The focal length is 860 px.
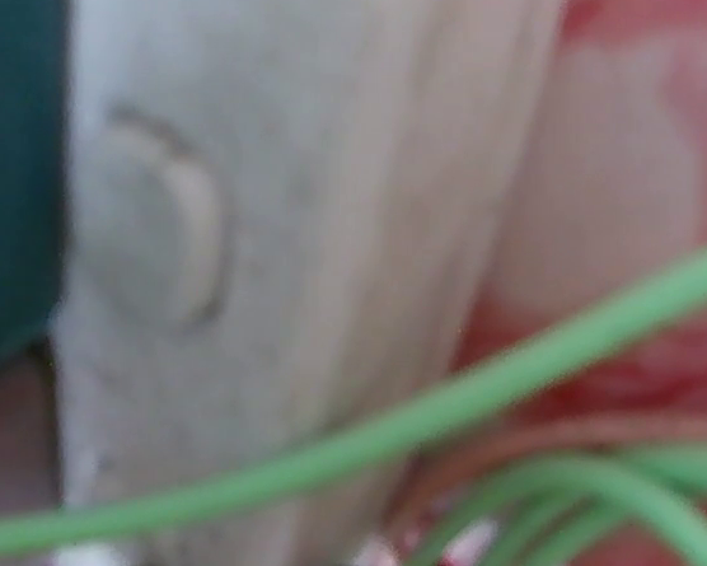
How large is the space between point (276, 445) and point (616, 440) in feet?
0.11

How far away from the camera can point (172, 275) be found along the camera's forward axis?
62mm

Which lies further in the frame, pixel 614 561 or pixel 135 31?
pixel 614 561

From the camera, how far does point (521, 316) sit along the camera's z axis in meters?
0.09

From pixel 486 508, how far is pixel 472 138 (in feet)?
0.14

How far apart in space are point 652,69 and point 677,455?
0.03 metres

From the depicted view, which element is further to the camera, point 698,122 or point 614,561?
point 614,561

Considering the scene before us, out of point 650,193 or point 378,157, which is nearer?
point 378,157

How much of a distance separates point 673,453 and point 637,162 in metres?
0.03

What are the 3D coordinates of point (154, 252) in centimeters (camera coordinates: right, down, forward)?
(-1.5, -0.2, 6.3)

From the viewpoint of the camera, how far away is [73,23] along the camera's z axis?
0.06 meters

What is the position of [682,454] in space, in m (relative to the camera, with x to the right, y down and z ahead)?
(0.029, 0.015, 0.069)

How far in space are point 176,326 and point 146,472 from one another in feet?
0.07

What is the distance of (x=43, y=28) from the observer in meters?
0.06

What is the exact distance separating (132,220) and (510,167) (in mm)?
32

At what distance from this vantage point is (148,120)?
5.9 cm

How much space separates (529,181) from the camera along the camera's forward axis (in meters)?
0.08

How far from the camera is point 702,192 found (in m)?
0.07

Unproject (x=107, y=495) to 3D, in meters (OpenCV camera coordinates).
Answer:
(-0.026, 0.023, 0.086)

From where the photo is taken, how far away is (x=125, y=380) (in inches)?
2.95

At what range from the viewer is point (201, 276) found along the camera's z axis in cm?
6.1
